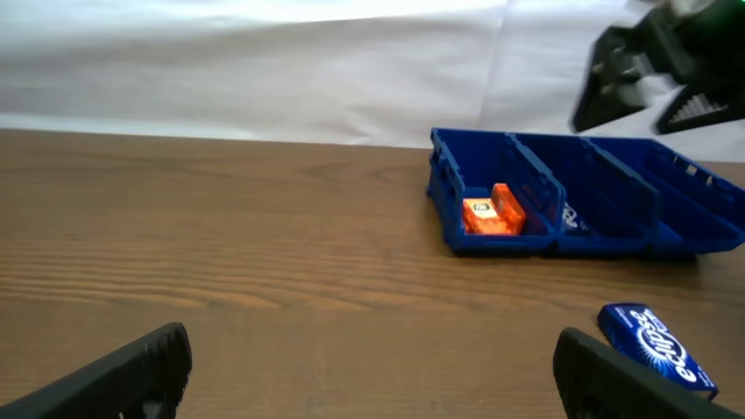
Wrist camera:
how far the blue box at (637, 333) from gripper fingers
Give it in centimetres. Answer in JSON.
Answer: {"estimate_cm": 28.6}
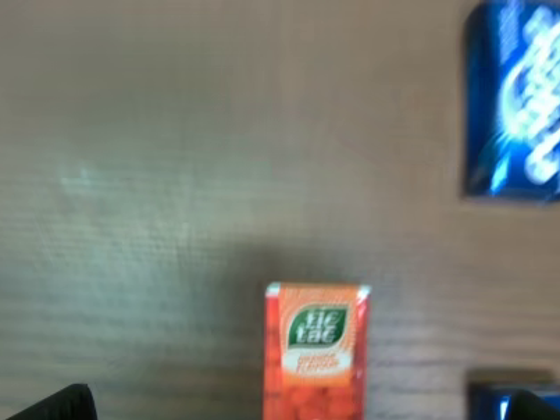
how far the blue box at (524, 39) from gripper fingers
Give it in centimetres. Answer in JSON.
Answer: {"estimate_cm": 17.2}
